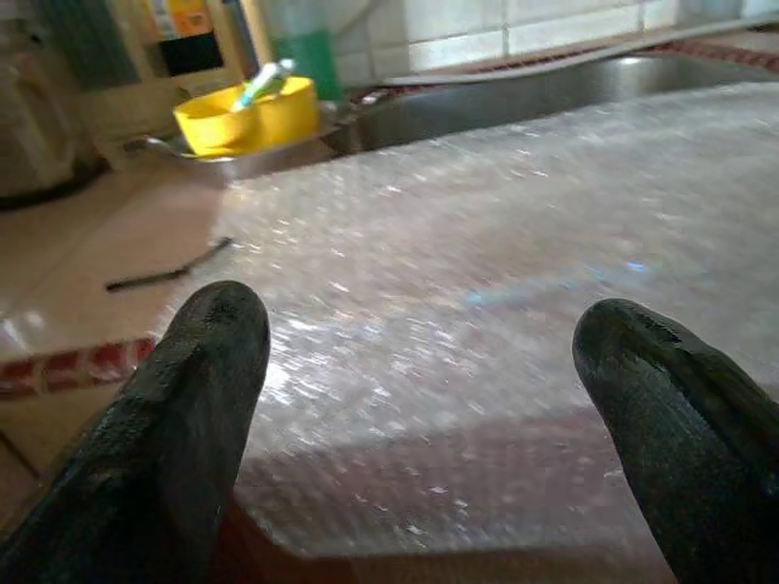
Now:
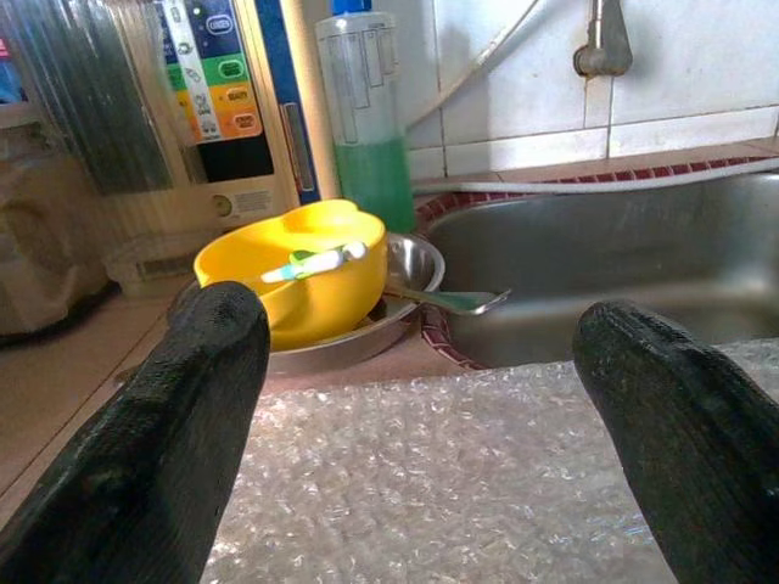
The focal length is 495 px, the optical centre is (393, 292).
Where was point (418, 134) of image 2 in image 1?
[347, 40]
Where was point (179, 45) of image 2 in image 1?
out of view
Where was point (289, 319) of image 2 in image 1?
[248, 136]
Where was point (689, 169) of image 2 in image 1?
[567, 56]
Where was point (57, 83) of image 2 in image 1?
out of view
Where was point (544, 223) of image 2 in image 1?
[454, 108]
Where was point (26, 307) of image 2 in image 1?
[40, 168]
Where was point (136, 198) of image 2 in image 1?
[111, 92]
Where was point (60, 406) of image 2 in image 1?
[85, 224]
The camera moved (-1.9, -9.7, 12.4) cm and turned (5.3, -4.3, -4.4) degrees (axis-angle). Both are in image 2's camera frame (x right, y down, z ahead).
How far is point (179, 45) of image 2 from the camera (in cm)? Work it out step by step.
Same point in image 1: out of view, so can't triangulate
Estimated depth ≈ 36.7 cm
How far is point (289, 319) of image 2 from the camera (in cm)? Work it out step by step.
Same point in image 1: (248, 136)
Lens distortion: small
Without the rotation = (248, 136) rotated by (-5.3, 4.3, 4.4) degrees = (301, 179)
Disparity in y = 179 - 319 = -140 px
Pixels from centre = 179 - 292 = -113 px
Depth = (focal length × move down - pixels from centre × move ahead) / disparity = (495 × (-9.7) - (-113) × 12.4) / (-140) = (-4801.5 - (-1401.2)) / (-140) = -3400.3 / (-140) = 24.3 cm
